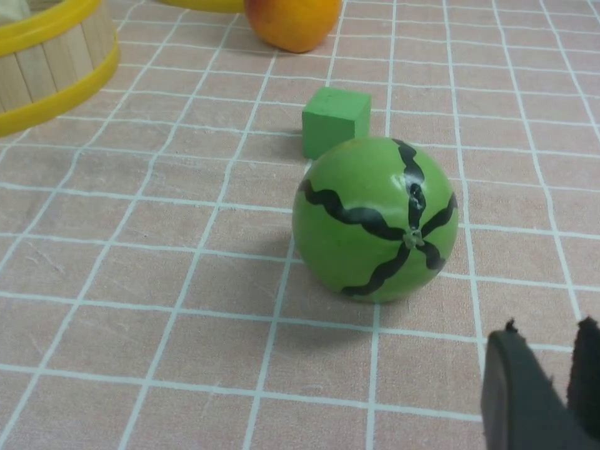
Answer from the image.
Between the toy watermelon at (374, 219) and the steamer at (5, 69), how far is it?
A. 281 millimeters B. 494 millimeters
A
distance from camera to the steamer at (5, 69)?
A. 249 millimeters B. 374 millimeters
B
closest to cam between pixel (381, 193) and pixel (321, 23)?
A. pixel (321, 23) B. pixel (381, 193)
B
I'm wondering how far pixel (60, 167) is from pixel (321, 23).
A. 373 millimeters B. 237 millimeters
B
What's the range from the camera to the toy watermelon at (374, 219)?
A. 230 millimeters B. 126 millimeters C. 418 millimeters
A
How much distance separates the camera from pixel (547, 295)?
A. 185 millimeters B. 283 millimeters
B
